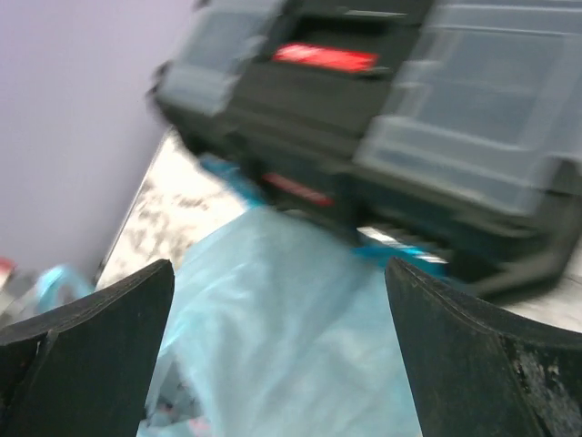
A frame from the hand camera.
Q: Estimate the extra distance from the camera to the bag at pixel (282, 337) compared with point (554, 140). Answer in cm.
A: 9.0 centimeters
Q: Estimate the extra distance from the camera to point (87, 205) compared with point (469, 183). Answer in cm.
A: 45.7 centimeters
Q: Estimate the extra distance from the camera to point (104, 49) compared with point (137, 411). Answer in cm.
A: 50.3 centimeters
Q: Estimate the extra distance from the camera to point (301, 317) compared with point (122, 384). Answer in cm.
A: 19.0 centimeters
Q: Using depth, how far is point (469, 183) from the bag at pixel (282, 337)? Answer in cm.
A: 17.3 centimeters
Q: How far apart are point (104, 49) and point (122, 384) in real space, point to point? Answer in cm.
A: 67.9 centimeters
